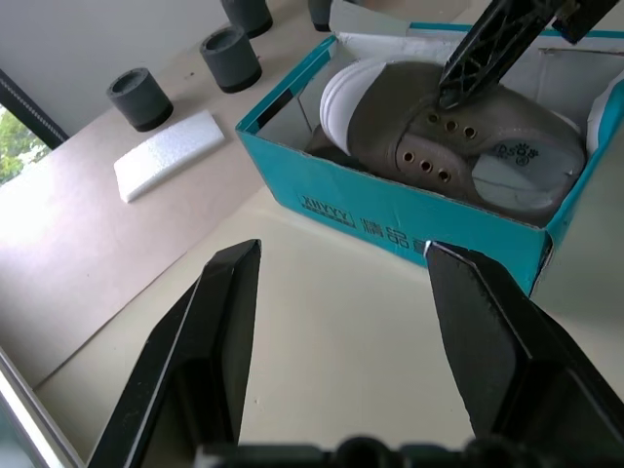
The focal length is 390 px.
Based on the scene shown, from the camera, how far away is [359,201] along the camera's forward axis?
244 mm

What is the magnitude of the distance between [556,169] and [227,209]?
273 mm

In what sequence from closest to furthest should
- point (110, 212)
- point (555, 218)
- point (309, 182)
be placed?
point (555, 218)
point (309, 182)
point (110, 212)

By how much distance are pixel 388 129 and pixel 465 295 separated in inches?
7.34

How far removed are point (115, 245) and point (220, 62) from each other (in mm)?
260

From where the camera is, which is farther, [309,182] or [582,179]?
[309,182]

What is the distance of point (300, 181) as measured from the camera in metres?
0.28

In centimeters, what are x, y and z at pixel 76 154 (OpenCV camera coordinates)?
(-37.4, -12.9, 59.2)

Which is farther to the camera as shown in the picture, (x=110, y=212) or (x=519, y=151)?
(x=110, y=212)

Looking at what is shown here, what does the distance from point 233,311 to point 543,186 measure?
0.703 ft

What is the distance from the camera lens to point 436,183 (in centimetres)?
23.7

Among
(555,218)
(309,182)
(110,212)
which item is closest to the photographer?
(555,218)

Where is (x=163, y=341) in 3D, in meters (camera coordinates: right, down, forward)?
(-0.025, 0.018, 0.063)

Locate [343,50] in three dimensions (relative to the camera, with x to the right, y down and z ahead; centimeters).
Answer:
(2.5, -15.9, 32.4)

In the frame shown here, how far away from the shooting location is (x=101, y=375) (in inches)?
11.85

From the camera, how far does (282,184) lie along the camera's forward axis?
302 mm

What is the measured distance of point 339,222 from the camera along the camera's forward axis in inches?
11.39

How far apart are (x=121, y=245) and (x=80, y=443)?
0.20 meters

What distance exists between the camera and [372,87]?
0.815ft

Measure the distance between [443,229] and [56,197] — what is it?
0.53 meters

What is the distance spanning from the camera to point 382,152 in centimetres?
24.9

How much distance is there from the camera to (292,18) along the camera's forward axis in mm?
591

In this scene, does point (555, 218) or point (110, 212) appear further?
point (110, 212)
